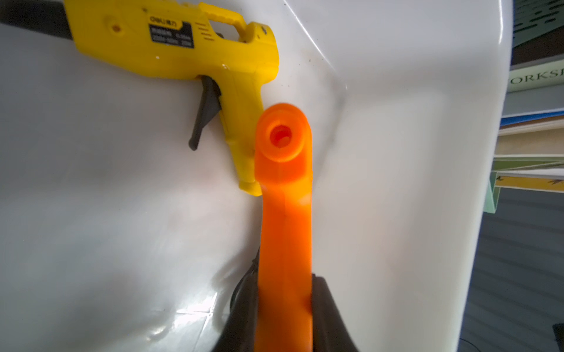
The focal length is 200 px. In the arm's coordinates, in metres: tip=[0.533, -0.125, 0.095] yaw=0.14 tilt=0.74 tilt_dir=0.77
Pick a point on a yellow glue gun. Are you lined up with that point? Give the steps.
Yellow glue gun: at (157, 38)
Spot straight below the gripper: (226, 240)
Offset right in the picture ≈ -0.044 m
Offset up in the picture ≈ 0.113 m
Picture right, in the arm's axes = (cos(yaw), sin(yaw)) = (cos(0.14), sin(0.14)) = (0.990, 0.140)
Picture up, in the arm's axes = (-sin(yaw), cos(yaw)) = (-0.140, 0.990)
Move = offset right · picture right + offset up · picture up = -0.044 · (0.990, 0.140) + 0.113 · (-0.140, 0.990) = (-0.059, 0.106) m
Goal = tip + move = (0.533, -0.125) + (-0.059, 0.106) = (0.474, -0.019) m
Distance to move = √((-0.059)² + 0.106²) = 0.121 m
Lined up (within 0.02 m)? 0.121 ≥ 0.02, so no
